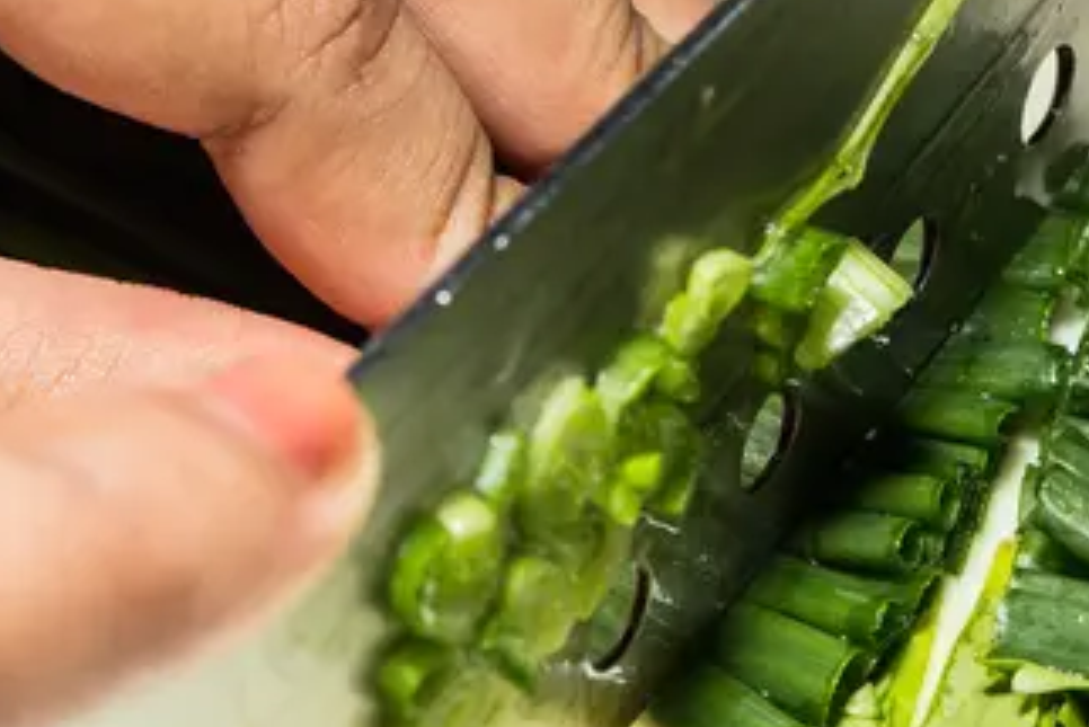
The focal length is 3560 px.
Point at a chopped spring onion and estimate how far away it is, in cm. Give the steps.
Location: (840, 600)
Endpoints: (752, 583), (914, 613)
Size in the image = √((914 - 752)² + (613 - 583)²) = 165 px
Physical size ≈ 1.4 cm
Distance = focal length · physical size / size in the image = 3560 · 1.4 / 165 = 30.2 cm
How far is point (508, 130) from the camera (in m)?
0.304
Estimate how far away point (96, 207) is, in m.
0.313
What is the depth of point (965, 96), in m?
0.304
